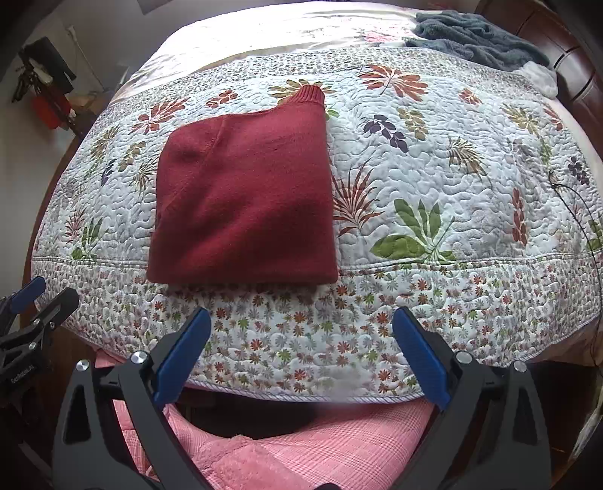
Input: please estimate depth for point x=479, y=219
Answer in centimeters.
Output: 26.6 centimeters
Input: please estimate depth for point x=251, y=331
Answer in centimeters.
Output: 25.4 centimeters
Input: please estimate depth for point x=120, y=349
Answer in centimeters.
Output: 25.9 centimeters
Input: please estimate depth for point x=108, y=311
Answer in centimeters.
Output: 27.2 centimeters
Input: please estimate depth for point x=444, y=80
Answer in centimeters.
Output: 38.0 centimeters
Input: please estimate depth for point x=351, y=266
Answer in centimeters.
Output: 28.5 centimeters
